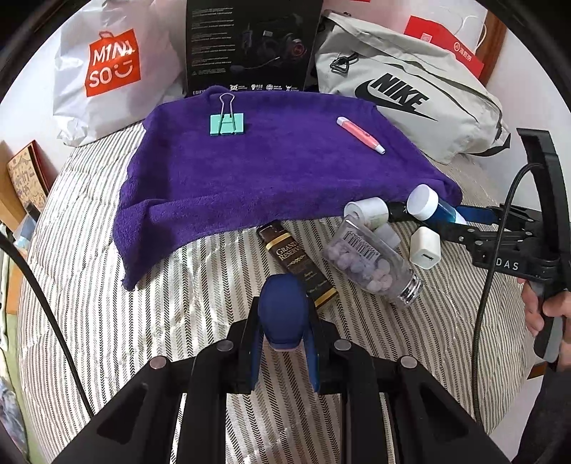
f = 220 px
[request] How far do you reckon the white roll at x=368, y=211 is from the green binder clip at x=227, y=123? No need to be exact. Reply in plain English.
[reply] ~19 cm
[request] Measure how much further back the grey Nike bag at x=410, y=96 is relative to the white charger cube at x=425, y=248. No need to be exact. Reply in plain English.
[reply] About 8 cm.
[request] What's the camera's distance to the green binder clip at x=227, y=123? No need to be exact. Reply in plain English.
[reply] I'd say 23 cm.
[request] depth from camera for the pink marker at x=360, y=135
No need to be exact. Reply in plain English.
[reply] That's 26 cm.
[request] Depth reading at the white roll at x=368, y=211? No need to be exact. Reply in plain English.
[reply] About 17 cm.
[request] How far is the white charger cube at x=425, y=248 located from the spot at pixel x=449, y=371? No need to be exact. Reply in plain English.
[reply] Roughly 12 cm.
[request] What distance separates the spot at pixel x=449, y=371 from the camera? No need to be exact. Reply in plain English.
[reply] Estimated at 13 cm.
